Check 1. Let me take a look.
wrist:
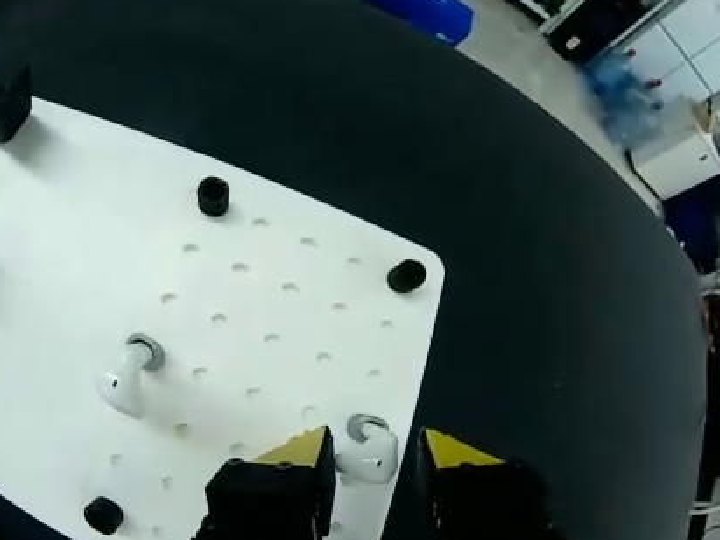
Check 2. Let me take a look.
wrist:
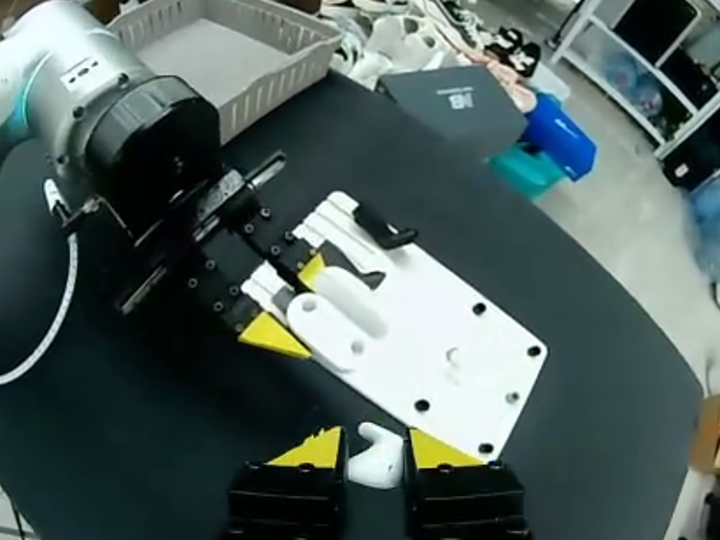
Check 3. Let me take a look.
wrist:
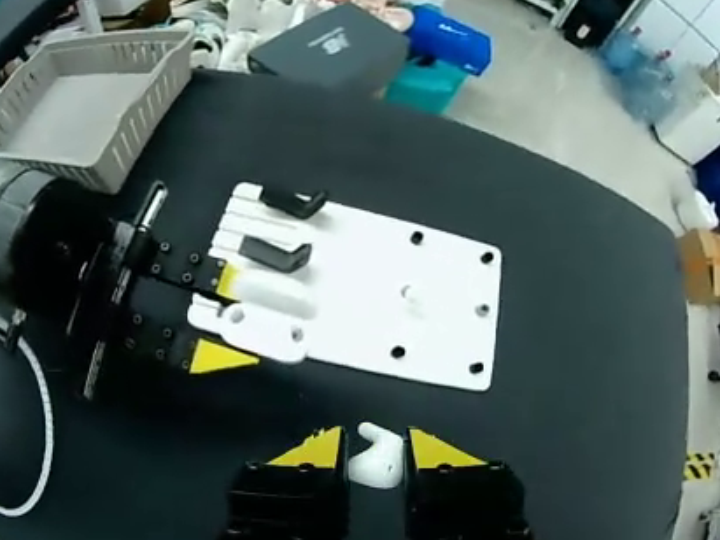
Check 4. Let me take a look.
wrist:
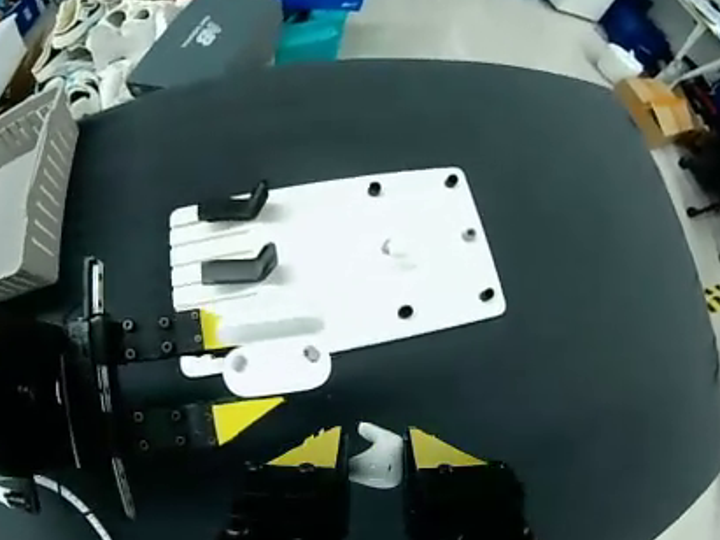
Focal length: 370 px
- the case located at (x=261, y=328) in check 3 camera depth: 18.8 cm.
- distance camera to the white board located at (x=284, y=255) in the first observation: 13.7 cm.
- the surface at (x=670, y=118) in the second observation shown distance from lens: 197.7 cm.
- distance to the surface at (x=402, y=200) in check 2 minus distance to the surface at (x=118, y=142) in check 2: 30.4 cm.
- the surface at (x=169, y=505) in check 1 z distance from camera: 9.4 cm.
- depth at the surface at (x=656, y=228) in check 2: 178.8 cm.
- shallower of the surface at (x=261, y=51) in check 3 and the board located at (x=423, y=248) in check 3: The board located at (x=423, y=248) in check 3.
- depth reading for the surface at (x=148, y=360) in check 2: 29.8 cm.
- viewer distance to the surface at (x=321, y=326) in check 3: 33.7 cm.
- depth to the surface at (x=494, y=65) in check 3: 180.6 cm.
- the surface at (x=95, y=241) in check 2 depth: 33.2 cm.
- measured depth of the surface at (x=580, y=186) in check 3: 47.0 cm.
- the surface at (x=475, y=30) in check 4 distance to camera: 163.6 cm.
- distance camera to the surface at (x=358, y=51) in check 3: 69.5 cm.
